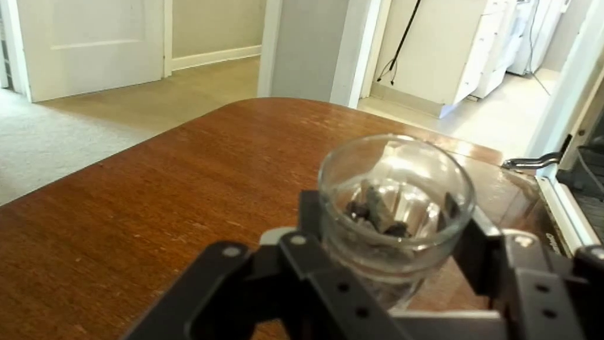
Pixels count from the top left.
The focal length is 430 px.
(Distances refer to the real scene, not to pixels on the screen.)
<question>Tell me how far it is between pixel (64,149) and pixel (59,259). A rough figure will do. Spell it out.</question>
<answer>one hundred eighty-three centimetres</answer>
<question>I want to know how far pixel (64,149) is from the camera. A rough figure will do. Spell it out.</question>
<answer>one hundred eighty-nine centimetres</answer>
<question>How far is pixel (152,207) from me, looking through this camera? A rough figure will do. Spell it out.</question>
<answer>thirty-six centimetres</answer>
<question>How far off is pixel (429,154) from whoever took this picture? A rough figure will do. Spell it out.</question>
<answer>sixteen centimetres</answer>
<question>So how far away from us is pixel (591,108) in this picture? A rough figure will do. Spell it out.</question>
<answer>forty-one centimetres</answer>
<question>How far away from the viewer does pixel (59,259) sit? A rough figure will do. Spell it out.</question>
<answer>twenty-nine centimetres</answer>
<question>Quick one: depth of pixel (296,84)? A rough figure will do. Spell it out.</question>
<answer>two hundred thirty-one centimetres</answer>
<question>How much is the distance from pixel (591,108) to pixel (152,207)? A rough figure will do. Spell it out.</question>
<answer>forty-one centimetres</answer>
